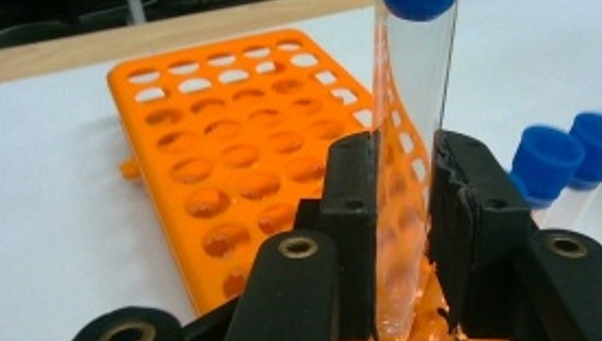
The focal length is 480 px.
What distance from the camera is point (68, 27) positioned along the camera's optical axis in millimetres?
1801

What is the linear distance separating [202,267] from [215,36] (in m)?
0.323

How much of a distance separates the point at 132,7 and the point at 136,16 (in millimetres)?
31

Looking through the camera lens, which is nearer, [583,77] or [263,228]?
[263,228]

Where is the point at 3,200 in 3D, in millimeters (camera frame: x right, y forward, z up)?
(-157, 274, -15)

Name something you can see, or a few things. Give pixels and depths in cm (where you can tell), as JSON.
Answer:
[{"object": "capped tubes", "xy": [563, 156], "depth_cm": 11.5}, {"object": "orange rack", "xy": [224, 134], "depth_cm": 24.0}, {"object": "clear tube", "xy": [412, 101]}]

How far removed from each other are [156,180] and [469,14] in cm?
36.8

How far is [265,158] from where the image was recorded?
223 millimetres

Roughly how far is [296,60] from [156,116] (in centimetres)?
10.9

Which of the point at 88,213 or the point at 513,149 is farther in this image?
the point at 513,149

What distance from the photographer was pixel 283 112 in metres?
0.250

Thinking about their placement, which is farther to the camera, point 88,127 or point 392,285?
point 88,127

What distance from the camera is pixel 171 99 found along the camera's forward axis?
259 millimetres

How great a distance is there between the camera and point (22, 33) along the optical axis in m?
1.752

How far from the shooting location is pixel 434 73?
7.1 cm

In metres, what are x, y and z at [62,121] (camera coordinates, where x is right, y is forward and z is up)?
(-0.152, 0.326, 0.032)

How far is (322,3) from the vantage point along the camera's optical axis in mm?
517

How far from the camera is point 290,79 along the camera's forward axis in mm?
274
